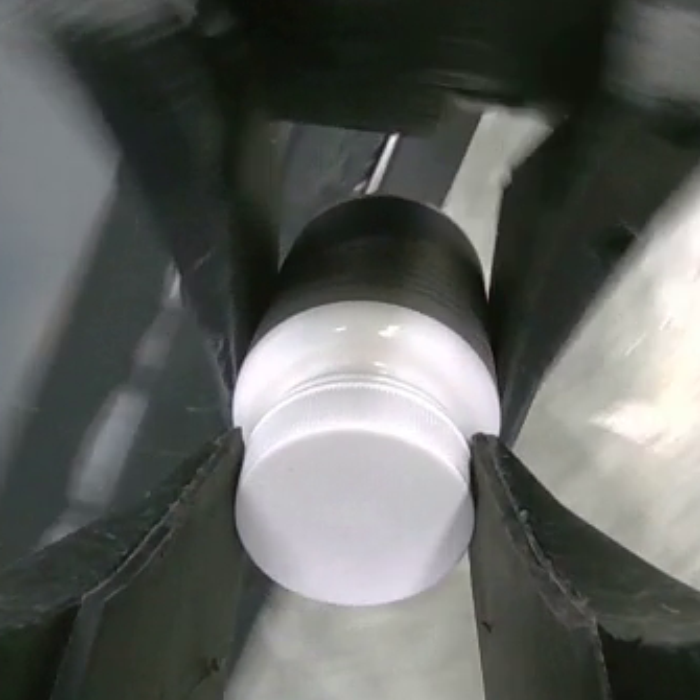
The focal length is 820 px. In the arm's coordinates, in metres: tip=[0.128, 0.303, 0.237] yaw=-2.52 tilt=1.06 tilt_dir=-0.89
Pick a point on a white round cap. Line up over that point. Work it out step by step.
White round cap: at (362, 398)
Going straight down, the gripper lands at: (356, 454)
Gap right in the picture ≈ 0.004 m
Gap up in the picture ≈ 0.008 m
Picture right, in the arm's axes = (cos(yaw), sin(yaw)) = (cos(-2.52), sin(-2.52)) = (-0.813, -0.582)
Picture up, in the arm's axes = (-sin(yaw), cos(yaw)) = (0.582, -0.813)
Move = gap right × picture right + gap up × picture up = 0.004 × (-0.813, -0.582) + 0.008 × (0.582, -0.813) = (0.001, -0.009) m
Goal = tip + move = (0.128, 0.303) + (0.001, -0.009) = (0.129, 0.294) m
Length of the move = √(0.001² + (-0.009)²) = 0.009 m
Lined up to begin with (within 0.02 m)? 0.009 < 0.02, so yes
